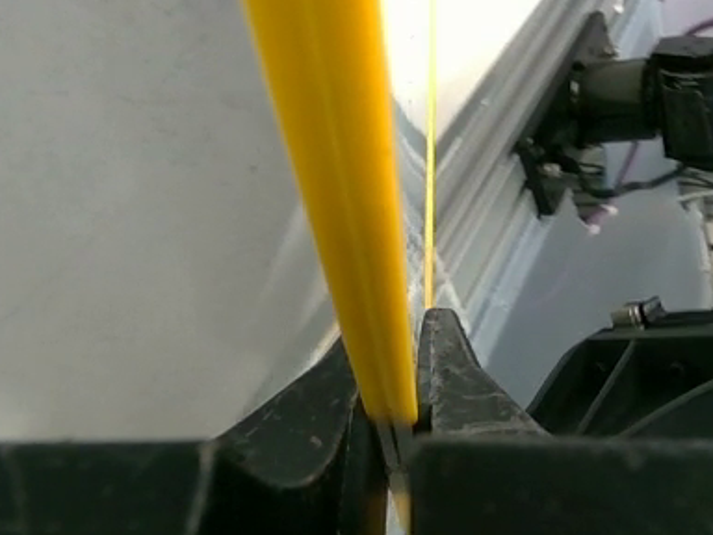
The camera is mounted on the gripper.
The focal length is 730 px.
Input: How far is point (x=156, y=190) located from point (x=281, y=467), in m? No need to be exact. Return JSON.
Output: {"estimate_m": 0.20}
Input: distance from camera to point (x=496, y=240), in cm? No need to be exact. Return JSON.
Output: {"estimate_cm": 47}
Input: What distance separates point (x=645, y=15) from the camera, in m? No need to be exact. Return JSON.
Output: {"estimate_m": 0.72}
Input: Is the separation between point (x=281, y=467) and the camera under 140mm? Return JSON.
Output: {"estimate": true}
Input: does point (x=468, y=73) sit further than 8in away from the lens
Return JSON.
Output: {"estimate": true}
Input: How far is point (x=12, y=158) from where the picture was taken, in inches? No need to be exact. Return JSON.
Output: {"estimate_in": 9}
